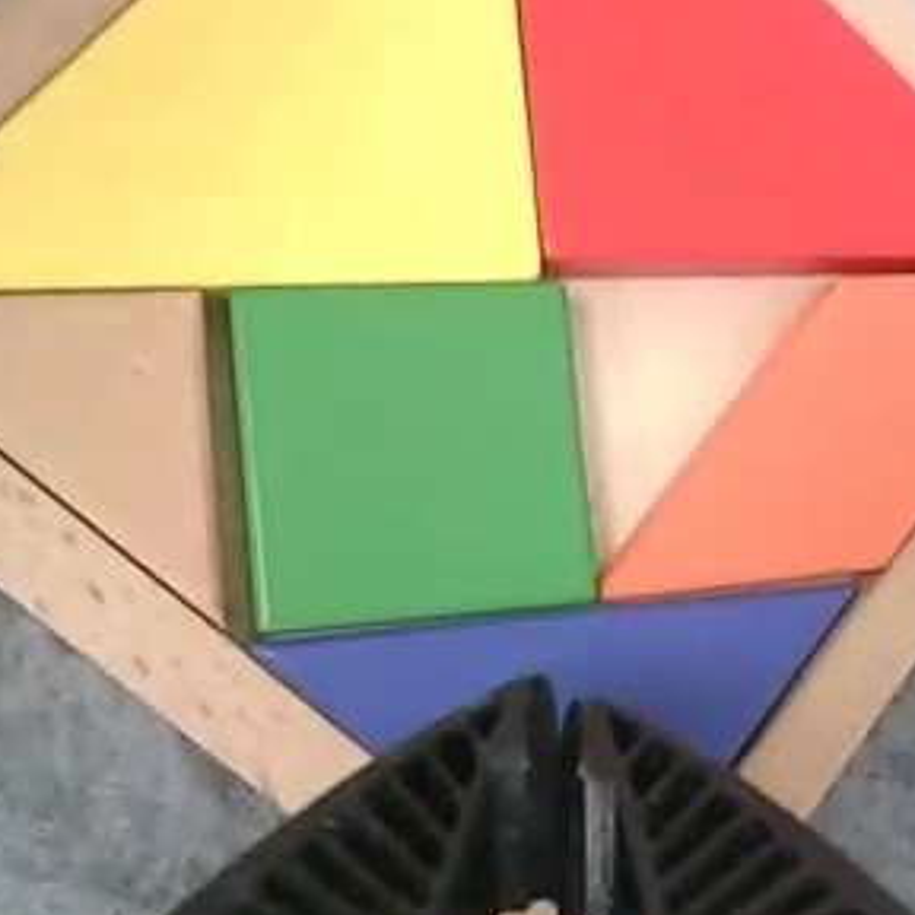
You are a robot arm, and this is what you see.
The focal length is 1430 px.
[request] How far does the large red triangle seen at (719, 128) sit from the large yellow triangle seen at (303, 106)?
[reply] Around 4.7 centimeters.
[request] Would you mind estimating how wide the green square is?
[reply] Just about 3.6 centimeters.
